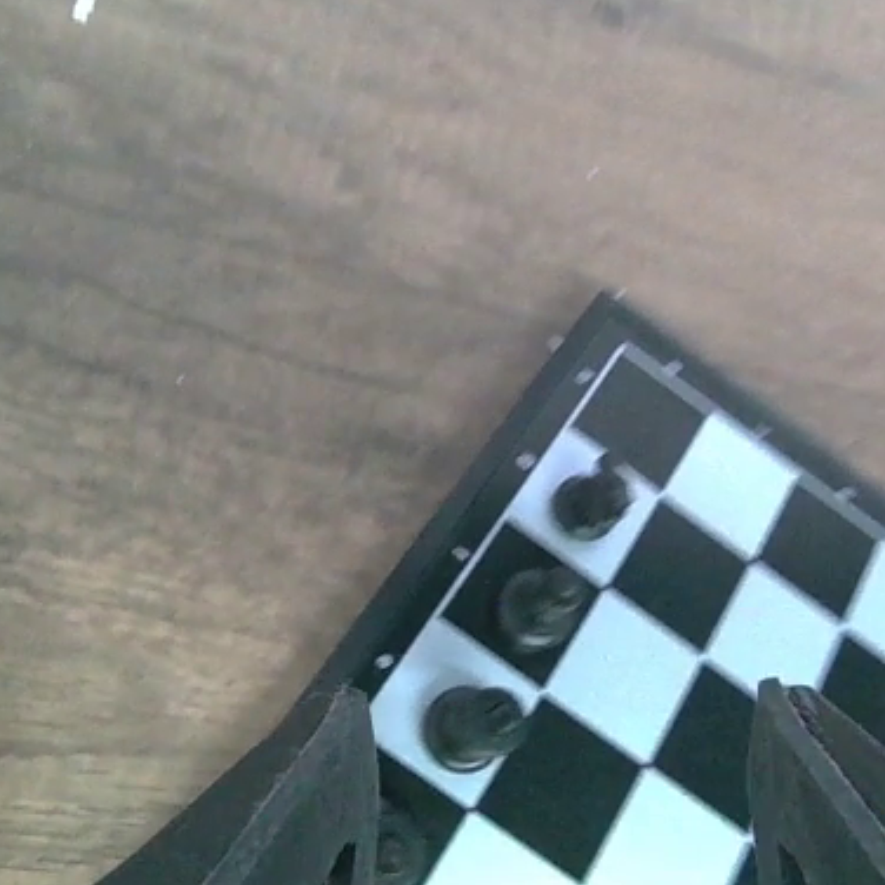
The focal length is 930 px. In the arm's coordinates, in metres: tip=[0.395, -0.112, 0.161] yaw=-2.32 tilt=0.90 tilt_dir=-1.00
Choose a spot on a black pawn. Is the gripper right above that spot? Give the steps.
Black pawn: at (474, 723)
Spot straight below the gripper: (395, 786)
Gap right in the picture ≈ 0.015 m
Gap up in the picture ≈ 0.013 m
Picture right, in the arm's axes = (cos(yaw), sin(yaw)) = (cos(-2.32), sin(-2.32)) = (-0.681, -0.732)
Picture up, in the arm's axes = (-sin(yaw), cos(yaw)) = (0.732, -0.681)
Move = gap right * picture right + gap up * picture up = 0.015 * (-0.681, -0.732) + 0.013 * (0.732, -0.681) = (-0.001, -0.020) m
New position = tip + move = (0.395, -0.112) + (-0.001, -0.020) = (0.394, -0.132) m
Distance to move = sqrt((-0.001)^2 + (-0.020)^2) = 0.02002 m
Lined up (within 0.02 m)? 0.02002 >= 0.02, so no
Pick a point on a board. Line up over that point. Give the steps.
Board: at (756, 563)
Spot straight below the gripper: (395, 786)
Gap right in the picture ≈ 0.095 m
Gap up in the picture ≈ 0.057 m
Picture right, in the arm's axes = (cos(yaw), sin(yaw)) = (cos(-2.32), sin(-2.32)) = (-0.681, -0.732)
Picture up, in the arm's axes = (-sin(yaw), cos(yaw)) = (0.732, -0.681)
Move = gap right * picture right + gap up * picture up = 0.095 * (-0.681, -0.732) + 0.057 * (0.732, -0.681) = (-0.023, -0.108) m
New position = tip + move = (0.395, -0.112) + (-0.023, -0.108) = (0.372, -0.220) m
Distance to move = sqrt((-0.023)^2 + (-0.108)^2) = 0.110 m
Already lined up (within 0.02 m)? 0.110 >= 0.02, so no
